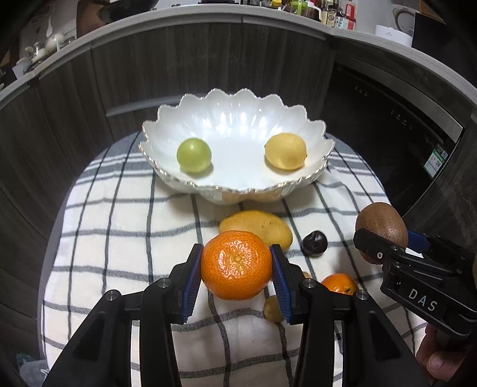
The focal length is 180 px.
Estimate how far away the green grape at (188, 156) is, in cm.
24.2
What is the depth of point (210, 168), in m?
0.27
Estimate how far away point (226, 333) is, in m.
0.14
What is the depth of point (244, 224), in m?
0.18
